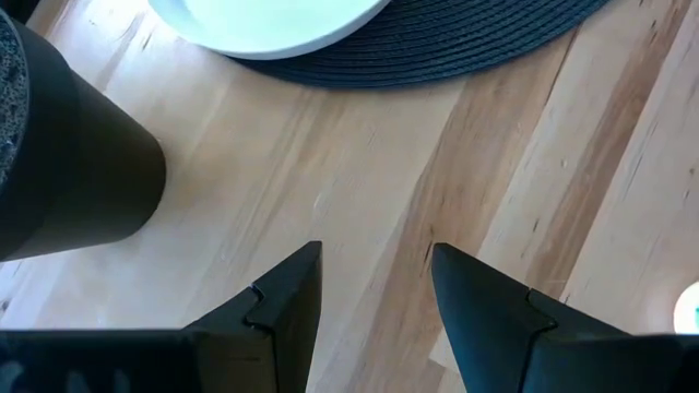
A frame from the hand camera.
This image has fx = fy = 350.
Which would the camera see as farther away: the surface at (x=39, y=122) or the surface at (x=158, y=63)? The surface at (x=158, y=63).
Need depth of the surface at (x=90, y=217) from the camera. (in cm) About 17.0 cm.
What's the camera depth reading for the surface at (x=156, y=358), in cm? About 3.4 cm.
How far from the surface at (x=156, y=358) is the surface at (x=131, y=235), in cm? About 22.0 cm.
In this image, is the surface at (x=296, y=262) over 7 cm away from the camera? Write 1 for yes and 0 for no. 1
